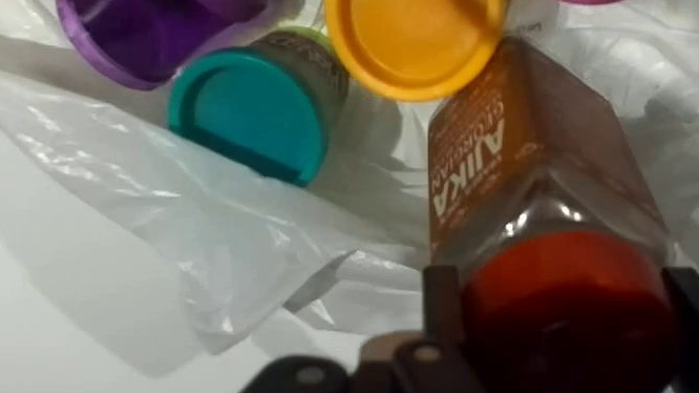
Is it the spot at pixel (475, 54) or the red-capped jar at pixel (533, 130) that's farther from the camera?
the spot at pixel (475, 54)
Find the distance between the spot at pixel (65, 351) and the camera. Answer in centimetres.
40.1 centimetres
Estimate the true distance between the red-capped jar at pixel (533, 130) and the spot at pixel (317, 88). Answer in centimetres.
8.7 centimetres
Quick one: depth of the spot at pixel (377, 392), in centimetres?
12.2 centimetres
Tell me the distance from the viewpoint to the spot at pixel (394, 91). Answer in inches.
8.8 inches
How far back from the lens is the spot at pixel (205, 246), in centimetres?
25.2 centimetres
